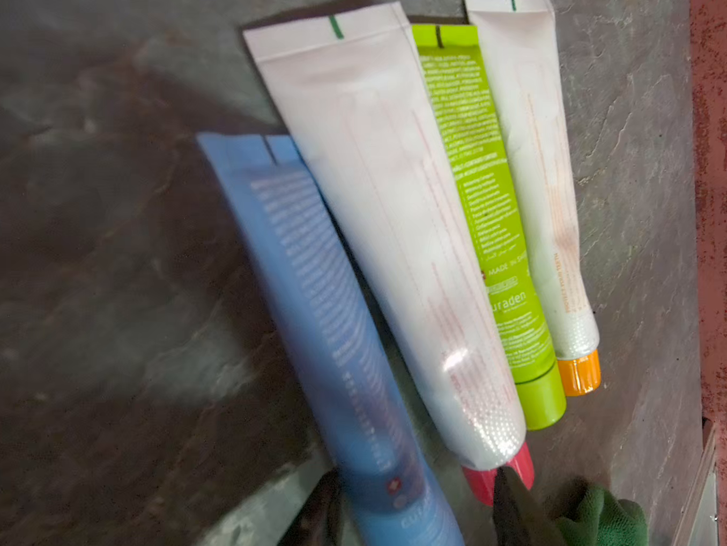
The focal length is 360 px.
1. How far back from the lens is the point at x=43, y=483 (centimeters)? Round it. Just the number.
8
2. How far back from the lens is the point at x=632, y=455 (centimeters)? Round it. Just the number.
27
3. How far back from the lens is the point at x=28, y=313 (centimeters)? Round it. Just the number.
8
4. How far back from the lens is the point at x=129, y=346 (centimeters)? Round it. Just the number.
9
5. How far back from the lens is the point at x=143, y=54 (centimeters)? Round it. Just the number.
9
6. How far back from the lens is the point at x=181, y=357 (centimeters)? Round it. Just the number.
9
